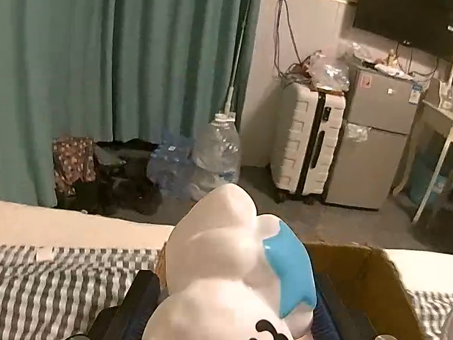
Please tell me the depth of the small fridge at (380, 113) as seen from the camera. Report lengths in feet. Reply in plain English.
About 5.4 ft.
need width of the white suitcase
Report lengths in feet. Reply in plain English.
Close to 1.1 ft.
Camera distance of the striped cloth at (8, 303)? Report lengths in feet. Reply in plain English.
Depth: 1.2 ft.
